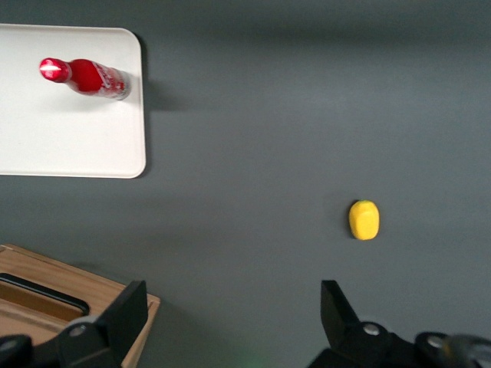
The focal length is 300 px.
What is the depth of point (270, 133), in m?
0.555
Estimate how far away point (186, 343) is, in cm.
65.0
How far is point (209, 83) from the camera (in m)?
0.536
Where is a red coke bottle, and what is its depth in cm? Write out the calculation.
Location: (87, 77)
Opposite edges: (79, 93), (90, 61)
Size in the image = sqrt((90 - 79)^2 + (93 - 61)^2) = 34 px
Actual size ≈ 4.8 cm
Distance = focal length * actual size / size in the image = 300 * 4.8 / 34 = 42.4 cm
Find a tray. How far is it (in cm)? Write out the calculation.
Location: (58, 132)
Opposite edges: (72, 27), (72, 175)
Size in the image = 175 - 27 = 148 px
Actual size ≈ 26.8 cm
Distance = focal length * actual size / size in the image = 300 * 26.8 / 148 = 54.3 cm
